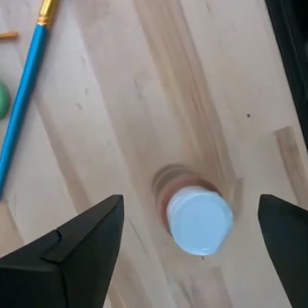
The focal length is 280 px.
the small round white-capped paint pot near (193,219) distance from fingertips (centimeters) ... 0.8
